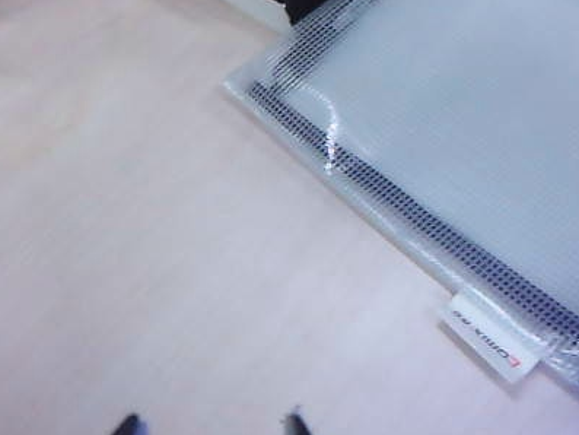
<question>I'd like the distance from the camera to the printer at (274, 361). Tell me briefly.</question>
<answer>I don't see the printer anywhere in the frame.</answer>
